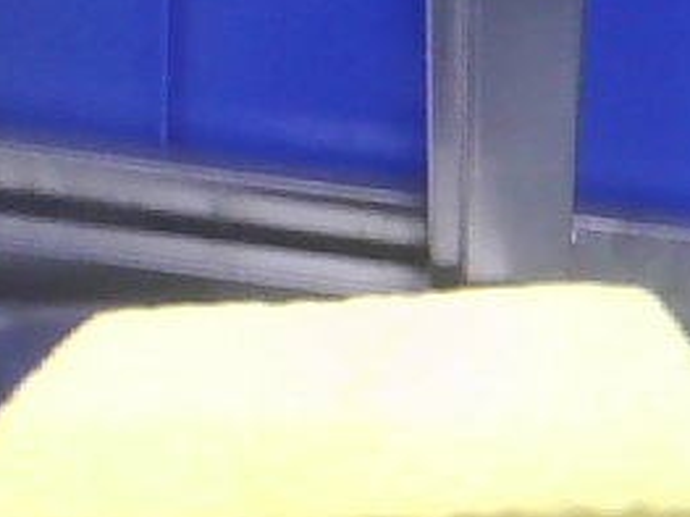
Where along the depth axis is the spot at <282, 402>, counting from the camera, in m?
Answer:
0.093
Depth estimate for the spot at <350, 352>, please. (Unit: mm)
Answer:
103
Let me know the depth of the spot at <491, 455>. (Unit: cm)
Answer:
8.0
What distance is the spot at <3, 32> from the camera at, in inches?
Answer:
24.0
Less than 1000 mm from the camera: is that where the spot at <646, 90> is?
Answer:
yes
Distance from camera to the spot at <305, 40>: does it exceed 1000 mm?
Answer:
no
